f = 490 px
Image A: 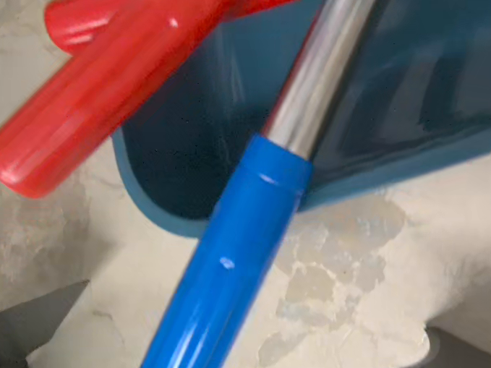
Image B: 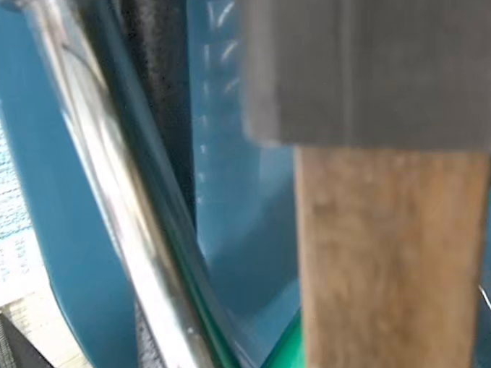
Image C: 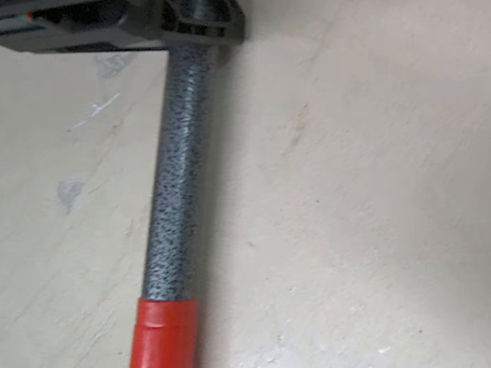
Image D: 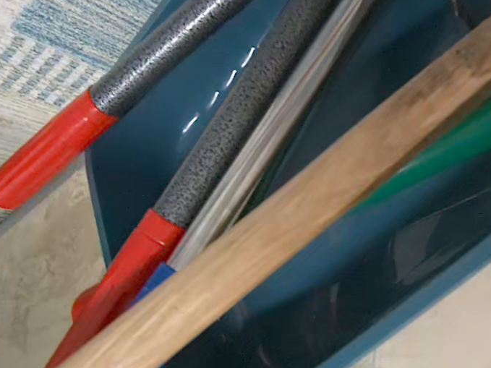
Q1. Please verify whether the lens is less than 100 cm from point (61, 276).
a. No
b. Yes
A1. b

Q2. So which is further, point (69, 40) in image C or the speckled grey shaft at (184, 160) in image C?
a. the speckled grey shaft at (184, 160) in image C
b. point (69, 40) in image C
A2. a

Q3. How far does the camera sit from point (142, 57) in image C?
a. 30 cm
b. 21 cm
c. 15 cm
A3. a

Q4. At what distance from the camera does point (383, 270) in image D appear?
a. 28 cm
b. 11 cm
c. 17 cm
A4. a

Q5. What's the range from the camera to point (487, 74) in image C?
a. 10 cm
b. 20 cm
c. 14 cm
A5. b

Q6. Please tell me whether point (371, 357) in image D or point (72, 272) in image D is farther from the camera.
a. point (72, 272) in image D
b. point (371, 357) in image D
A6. a

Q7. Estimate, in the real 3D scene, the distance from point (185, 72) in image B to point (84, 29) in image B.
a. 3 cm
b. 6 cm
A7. a

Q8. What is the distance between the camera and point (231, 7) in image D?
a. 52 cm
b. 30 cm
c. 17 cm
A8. b

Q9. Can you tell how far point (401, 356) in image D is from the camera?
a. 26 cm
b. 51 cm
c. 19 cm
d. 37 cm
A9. a

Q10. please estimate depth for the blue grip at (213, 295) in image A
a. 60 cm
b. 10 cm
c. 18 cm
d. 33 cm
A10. c

